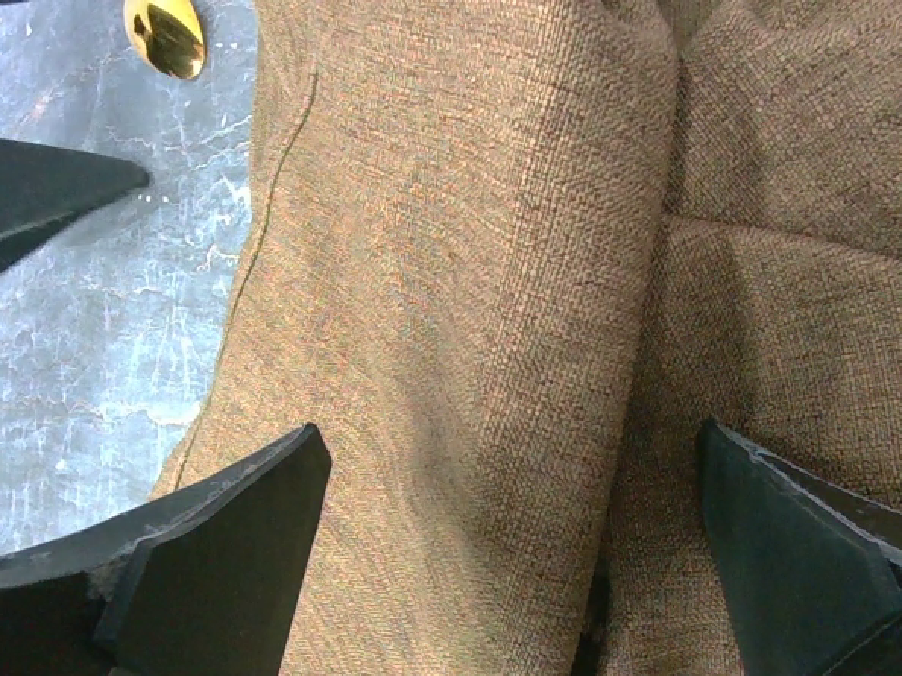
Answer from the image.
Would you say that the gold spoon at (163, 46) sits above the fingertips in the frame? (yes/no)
yes
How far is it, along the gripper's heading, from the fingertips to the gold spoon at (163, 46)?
19.4 centimetres
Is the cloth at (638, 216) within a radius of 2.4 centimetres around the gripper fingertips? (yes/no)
no
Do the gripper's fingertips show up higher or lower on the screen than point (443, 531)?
higher
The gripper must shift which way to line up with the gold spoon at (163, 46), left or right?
left
